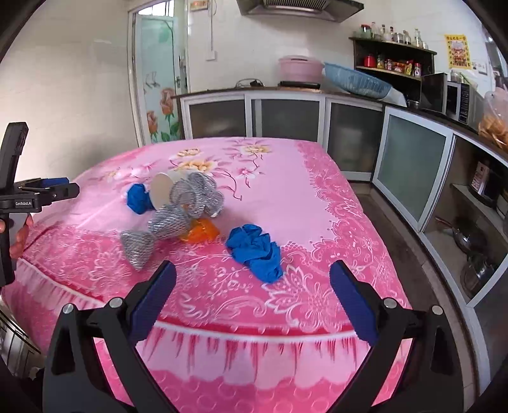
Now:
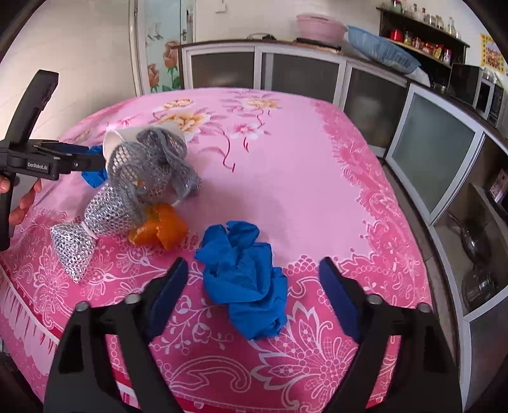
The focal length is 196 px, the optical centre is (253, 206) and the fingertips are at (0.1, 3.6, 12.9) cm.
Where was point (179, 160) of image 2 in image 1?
[213, 192]
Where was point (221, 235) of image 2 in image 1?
[240, 231]
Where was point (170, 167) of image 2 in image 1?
[207, 196]
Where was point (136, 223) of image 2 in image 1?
[187, 228]
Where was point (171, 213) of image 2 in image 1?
[209, 223]
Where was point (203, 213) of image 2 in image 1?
[225, 224]
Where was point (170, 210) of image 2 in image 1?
[208, 221]
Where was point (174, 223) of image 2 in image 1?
[212, 227]
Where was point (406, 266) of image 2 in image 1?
[364, 244]
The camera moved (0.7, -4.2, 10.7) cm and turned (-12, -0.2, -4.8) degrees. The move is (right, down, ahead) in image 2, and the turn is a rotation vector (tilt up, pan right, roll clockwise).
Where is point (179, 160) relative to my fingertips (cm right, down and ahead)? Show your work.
Match in image 1: (213, 192)
Lens distortion: too large to triangulate
Estimated depth ≈ 12.4 cm
Right of the camera ≈ -5.1 cm
Down from the camera ≈ -3.1 cm
Offset = (right, down, depth) - fingertips = (-5.1, -3.1, 12.4) - (0.1, 3.6, 12.9) = (-5.2, -6.7, -0.5) cm
Is that point where the fingertips would close? no
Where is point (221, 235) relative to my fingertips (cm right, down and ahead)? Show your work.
Match in image 1: (240, 231)
Lens distortion: small
Without the rotation = (240, 231) rotated by (12, 0.2, 4.8) degrees = (240, 189)
Shift in y = 189 - 235 = -46 px
Pixels from centre = 189 - 206 = -17 px
Depth = (focal length * move down - pixels from centre * move ahead) / shift = (196 * (-4.2) - (-17) * 10.7) / (-46) = (-823.2 - (-181.9)) / (-46) = -641.3 / (-46) = 13.9 cm
Right of the camera = (x - centre x) * depth / focal length = (221 - 253) * 13.9 / 196 = -2.3 cm
Down from the camera = (y - centre y) * depth / focal length = (235 - 206) * 13.9 / 196 = 2.1 cm
Offset = (right, down, depth) - fingertips = (-2.3, 2.1, 13.9) - (0.1, 3.6, 12.9) = (-2.4, -1.5, 1.0) cm
Is that point where the fingertips would close? maybe
